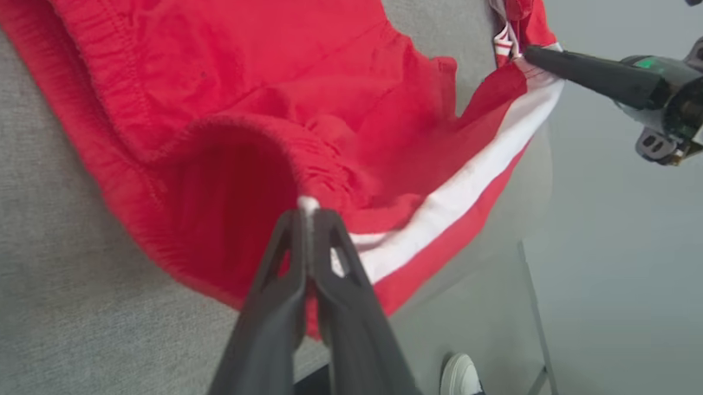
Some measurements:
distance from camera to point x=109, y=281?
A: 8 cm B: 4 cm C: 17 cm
C
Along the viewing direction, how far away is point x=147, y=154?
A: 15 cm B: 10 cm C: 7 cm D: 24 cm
A
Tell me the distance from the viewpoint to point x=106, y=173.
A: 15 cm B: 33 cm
A
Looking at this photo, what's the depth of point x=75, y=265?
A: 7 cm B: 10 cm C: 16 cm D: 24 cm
C
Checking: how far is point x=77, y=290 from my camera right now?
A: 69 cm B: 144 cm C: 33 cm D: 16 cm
D
